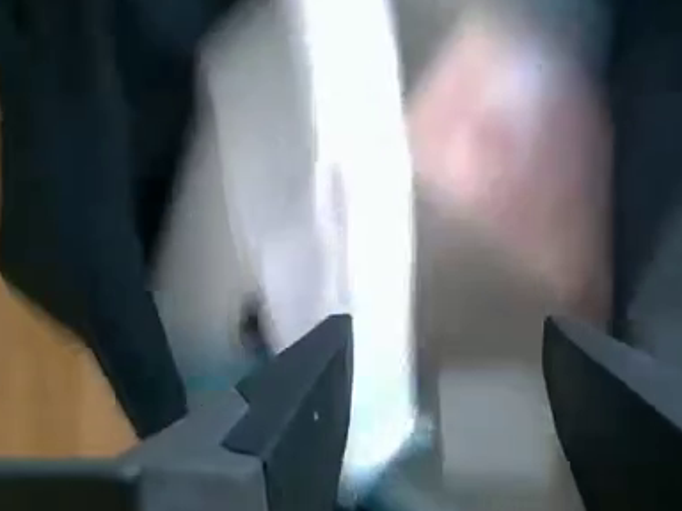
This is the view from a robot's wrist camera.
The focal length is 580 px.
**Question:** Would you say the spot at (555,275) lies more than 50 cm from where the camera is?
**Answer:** nope

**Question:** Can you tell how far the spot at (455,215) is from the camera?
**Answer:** 24.5 cm

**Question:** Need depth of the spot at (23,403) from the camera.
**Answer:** 23.8 cm

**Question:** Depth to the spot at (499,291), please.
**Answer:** 24.1 cm

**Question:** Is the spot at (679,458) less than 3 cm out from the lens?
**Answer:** nope

